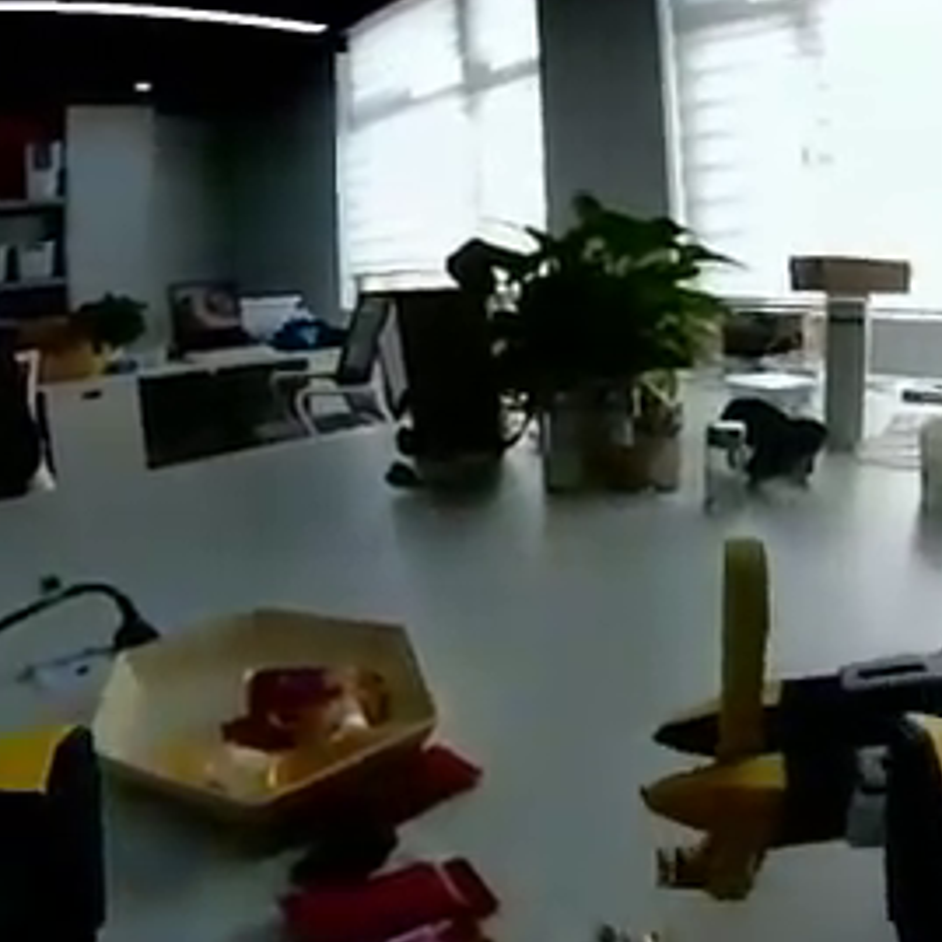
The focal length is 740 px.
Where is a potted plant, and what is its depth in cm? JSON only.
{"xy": [604, 313], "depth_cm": 88.3}
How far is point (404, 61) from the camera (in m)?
3.628
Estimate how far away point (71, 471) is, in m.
2.423
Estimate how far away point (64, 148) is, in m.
4.122
